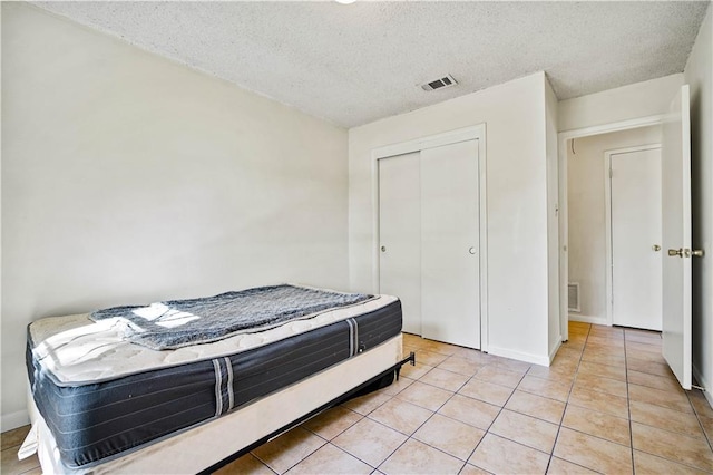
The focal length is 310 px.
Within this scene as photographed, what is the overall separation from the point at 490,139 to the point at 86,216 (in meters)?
3.24

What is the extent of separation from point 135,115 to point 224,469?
7.59 ft

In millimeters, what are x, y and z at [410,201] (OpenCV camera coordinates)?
(624, -418, 3619)

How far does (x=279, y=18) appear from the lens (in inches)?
77.9

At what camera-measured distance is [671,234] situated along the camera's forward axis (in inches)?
93.8

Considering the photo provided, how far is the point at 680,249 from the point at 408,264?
7.28 ft

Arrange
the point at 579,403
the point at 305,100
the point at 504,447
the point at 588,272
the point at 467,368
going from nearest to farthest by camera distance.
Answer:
the point at 504,447, the point at 579,403, the point at 467,368, the point at 305,100, the point at 588,272

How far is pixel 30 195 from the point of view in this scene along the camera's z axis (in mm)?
1839

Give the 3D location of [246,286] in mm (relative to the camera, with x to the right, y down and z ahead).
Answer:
(-1030, 455, 2939)

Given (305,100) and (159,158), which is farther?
(305,100)

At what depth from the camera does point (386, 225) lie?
12.5 ft

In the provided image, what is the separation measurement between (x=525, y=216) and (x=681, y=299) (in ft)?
3.72

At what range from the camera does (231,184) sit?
281 cm

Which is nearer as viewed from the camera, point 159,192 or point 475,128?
point 159,192

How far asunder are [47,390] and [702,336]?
3576 millimetres

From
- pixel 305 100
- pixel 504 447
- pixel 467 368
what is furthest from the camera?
pixel 305 100

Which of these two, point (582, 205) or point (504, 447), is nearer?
point (504, 447)

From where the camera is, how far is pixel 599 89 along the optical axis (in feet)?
9.68

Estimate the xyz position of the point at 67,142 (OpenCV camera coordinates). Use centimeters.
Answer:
(-181, -60, 196)

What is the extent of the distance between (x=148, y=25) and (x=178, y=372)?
7.23 feet

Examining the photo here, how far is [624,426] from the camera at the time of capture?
1.77 m

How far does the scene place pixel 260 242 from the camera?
3055mm

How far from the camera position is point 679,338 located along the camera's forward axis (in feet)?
7.15
